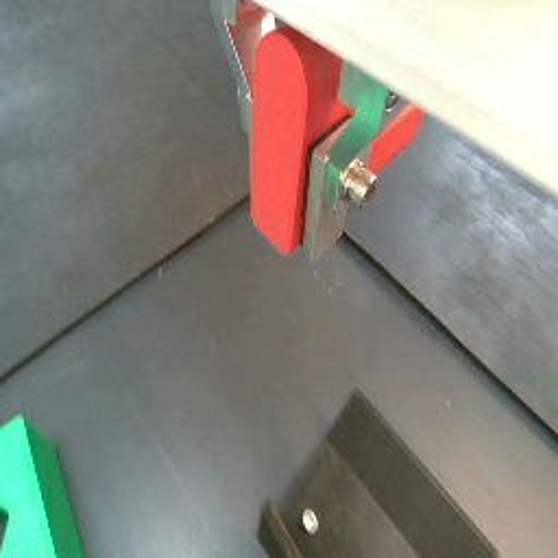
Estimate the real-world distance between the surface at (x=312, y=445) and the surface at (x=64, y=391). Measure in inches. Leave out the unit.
8.3
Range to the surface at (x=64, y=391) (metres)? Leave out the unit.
0.286
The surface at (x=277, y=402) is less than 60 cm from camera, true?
Yes
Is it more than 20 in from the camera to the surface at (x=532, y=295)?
No
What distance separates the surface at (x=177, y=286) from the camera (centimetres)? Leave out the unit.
34.5
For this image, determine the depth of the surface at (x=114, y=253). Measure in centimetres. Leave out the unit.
32.3
